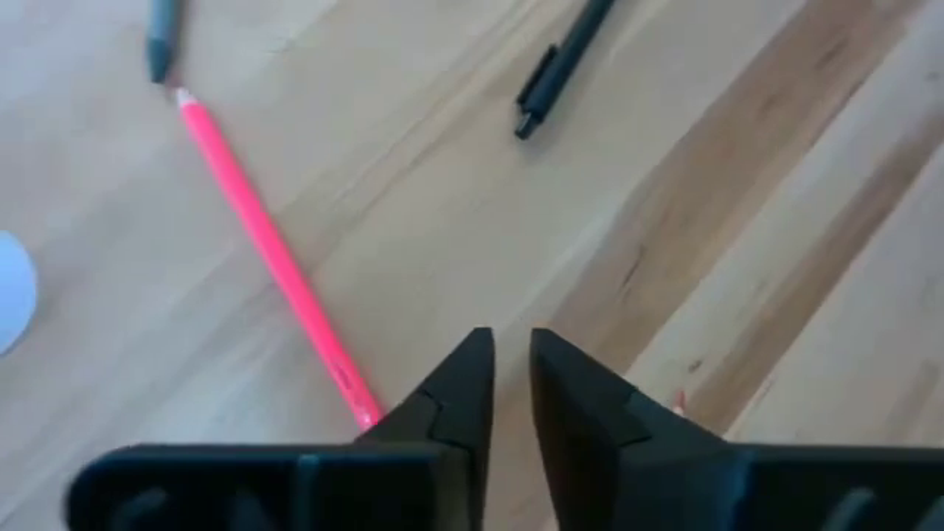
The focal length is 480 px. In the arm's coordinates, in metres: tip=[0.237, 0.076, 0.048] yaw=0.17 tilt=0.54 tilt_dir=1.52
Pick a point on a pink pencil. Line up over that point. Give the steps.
Pink pencil: at (273, 244)
Going straight down, the gripper lands at: (482, 353)
Error right in the picture ≈ -0.072 m
Error up in the picture ≈ 0.038 m
Picture right, in the arm's axes = (cos(yaw), sin(yaw)) = (cos(0.17), sin(0.17)) = (0.986, 0.169)
Picture up, in the arm's axes = (-sin(yaw), cos(yaw)) = (-0.169, 0.986)
Move = error right · picture right + error up · picture up = -0.072 · (0.986, 0.169) + 0.038 · (-0.169, 0.986) = (-0.077, 0.025) m
Target = tip + move = (0.237, 0.076) + (-0.077, 0.025) = (0.160, 0.101) m
Distance to move = √((-0.077)² + 0.025²) = 0.081 m
Lined up before moving (within 0.02 m)? 0.081 ≥ 0.02, so no
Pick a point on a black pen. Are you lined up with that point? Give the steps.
Black pen: at (561, 67)
Going straight down, the gripper lands at: (482, 353)
Error right in the picture ≈ 0.032 m
Error up in the picture ≈ 0.112 m
Picture right, in the arm's axes = (cos(yaw), sin(yaw)) = (cos(0.17), sin(0.17)) = (0.986, 0.169)
Picture up, in the arm's axes = (-sin(yaw), cos(yaw)) = (-0.169, 0.986)
Move = error right · picture right + error up · picture up = 0.032 · (0.986, 0.169) + 0.112 · (-0.169, 0.986) = (0.013, 0.116) m
Target = tip + move = (0.237, 0.076) + (0.013, 0.116) = (0.250, 0.192) m
Distance to move = √(0.013² + 0.116²) = 0.117 m
Lined up (within 0.02 m)? 0.117 ≥ 0.02, so no
